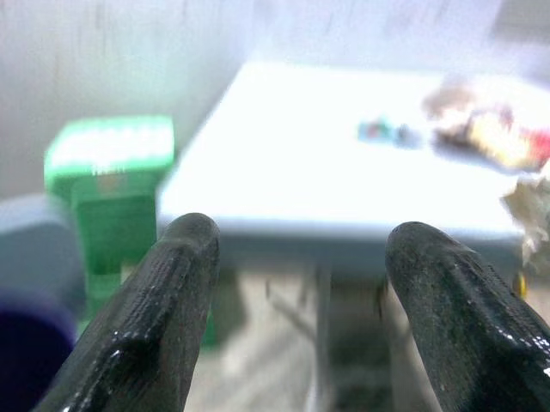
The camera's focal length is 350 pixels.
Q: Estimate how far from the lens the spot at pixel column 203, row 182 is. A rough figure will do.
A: 12 in
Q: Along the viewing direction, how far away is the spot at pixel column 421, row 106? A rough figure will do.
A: 21 in
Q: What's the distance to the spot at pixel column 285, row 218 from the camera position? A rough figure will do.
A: 10 in
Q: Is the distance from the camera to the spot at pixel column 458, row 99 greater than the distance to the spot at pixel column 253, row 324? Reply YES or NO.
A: NO
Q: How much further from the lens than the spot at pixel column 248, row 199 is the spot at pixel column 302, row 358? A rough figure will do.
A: 28 in
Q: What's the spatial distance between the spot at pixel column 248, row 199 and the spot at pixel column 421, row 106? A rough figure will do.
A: 15 in
